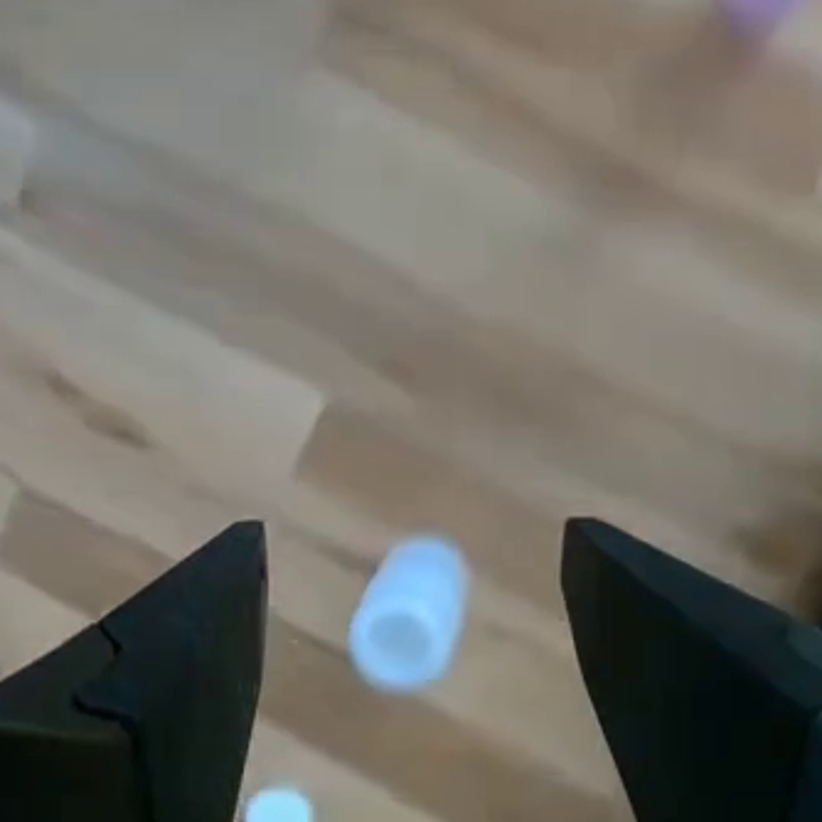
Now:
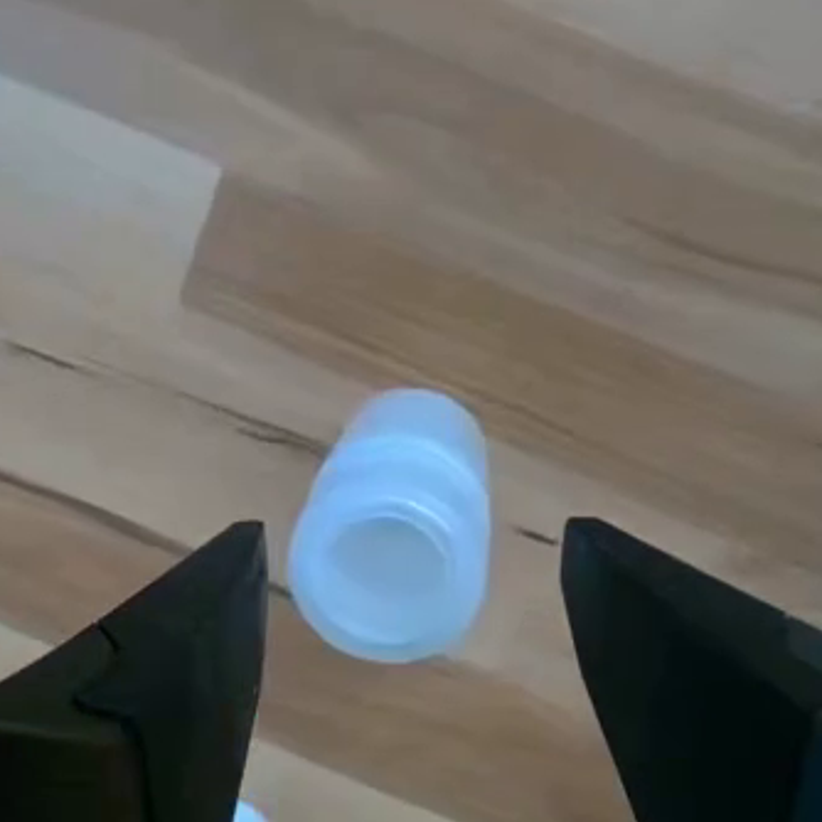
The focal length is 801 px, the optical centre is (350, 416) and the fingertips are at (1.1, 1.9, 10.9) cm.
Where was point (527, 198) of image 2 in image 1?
[505, 433]
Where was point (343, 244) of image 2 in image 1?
[395, 449]
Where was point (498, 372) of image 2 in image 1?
[480, 532]
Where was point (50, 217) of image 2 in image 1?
[220, 414]
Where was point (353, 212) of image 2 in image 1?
[402, 431]
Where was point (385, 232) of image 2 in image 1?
[420, 444]
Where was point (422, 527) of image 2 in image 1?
[422, 625]
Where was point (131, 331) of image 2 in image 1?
[260, 484]
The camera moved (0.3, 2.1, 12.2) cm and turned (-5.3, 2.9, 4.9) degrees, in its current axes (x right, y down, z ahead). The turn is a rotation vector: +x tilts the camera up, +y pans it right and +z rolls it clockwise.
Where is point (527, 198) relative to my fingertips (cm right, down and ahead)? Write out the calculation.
Same point in image 1: (505, 433)
Lens distortion: small
With the camera's turn undone = (505, 433) rotated by (5.3, -2.9, -4.9) degrees = (461, 348)
Disparity in y = 348 − 198 = 150 px
Pixels from centre = 348 − 416 = -68 px
Depth = (focal length × move down − pixels from centre × move ahead) / disparity = (801 × 2.1 − (-68) × 12.2) / 150 = (1682.1 − (-829.6)) / 150 = 2511.7 / 150 = 16.7 cm
Right of the camera = (x − centre x) × depth / focal length = (527 − 350) × 16.7 / 801 = 3.7 cm
Down from the camera = (y − centre y) × depth / focal length = (198 − 416) × 16.7 / 801 = -4.5 cm
From the fingertips = (right, down, depth) − fingertips = (3.7, -4.5, 16.7) − (1.1, 1.9, 10.9) = (2.6, -6.4, 5.8) cm
Would closing now pinch that exact spot? no
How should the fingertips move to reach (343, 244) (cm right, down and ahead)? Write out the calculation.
Same point in image 1: (395, 449)
Lens distortion: small
With the camera's turn undone = (395, 449) rotated by (5.3, -2.9, -4.9) degrees = (354, 373)
Disparity in y = 373 − 244 = 129 px
Pixels from centre = 373 − 416 = -43 px
Depth = (focal length × move down − pixels from centre × move ahead) / disparity = (801 × 2.1 − (-43) × 12.2) / 129 = (1682.1 − (-524.6)) / 129 = 2206.7 / 129 = 17.1 cm
Right of the camera = (x − centre x) × depth / focal length = (343 − 350) × 17.1 / 801 = -0.1 cm
Down from the camera = (y − centre y) × depth / focal length = (244 − 416) × 17.1 / 801 = -3.7 cm
From the fingertips = (right, down, depth) − fingertips = (-0.1, -3.7, 17.1) − (1.1, 1.9, 10.9) = (-1.2, -5.6, 6.2) cm
Would closing now pinch that exact spot? no
